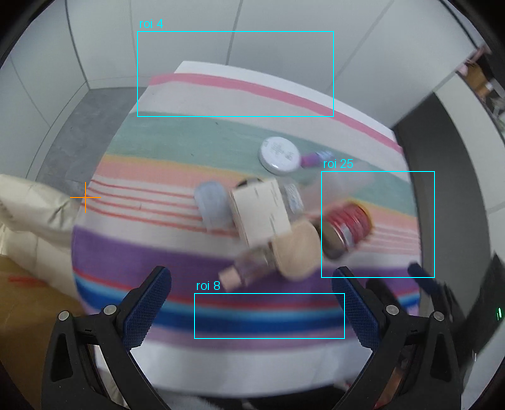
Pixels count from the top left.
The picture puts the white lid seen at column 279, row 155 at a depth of twenty-six centimetres.
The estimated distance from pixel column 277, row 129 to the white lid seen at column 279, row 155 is seven centimetres.
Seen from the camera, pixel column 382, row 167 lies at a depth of thirty-four centimetres.
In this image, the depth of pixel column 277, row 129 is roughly twenty-nine centimetres.
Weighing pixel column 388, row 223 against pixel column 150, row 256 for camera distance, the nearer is pixel column 150, row 256.
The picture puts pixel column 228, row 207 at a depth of twenty-one centimetres.
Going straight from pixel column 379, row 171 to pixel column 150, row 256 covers forty-two centimetres.
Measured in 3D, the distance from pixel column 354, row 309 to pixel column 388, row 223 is twenty-nine centimetres.
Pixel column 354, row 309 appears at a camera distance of eight centimetres.
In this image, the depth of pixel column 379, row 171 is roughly thirty-three centimetres.
